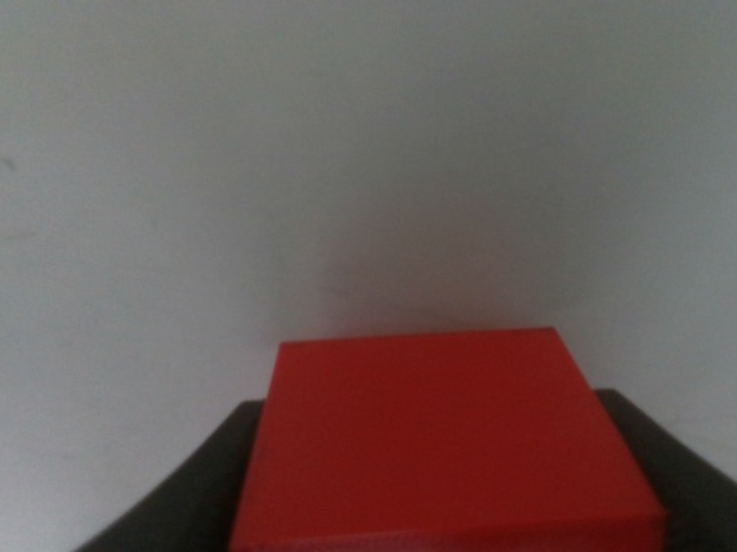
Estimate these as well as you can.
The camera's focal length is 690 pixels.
How far is the surface at (433, 281) from where the picture was taken?

around 133 mm

What is the distance between the camera and the surface at (160, 163)?

around 125 mm

Can you tell how far the surface at (667, 292) is from the camera?

around 136 mm

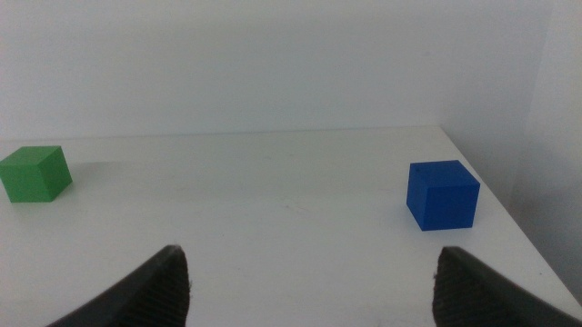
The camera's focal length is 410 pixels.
How far is the surface at (227, 314) from where the picture was taken?

around 318 mm

What is the distance between the camera and the surface at (39, 215)?

around 465 mm

Can you tell how far the surface at (443, 57) is from the camera?

around 603 mm

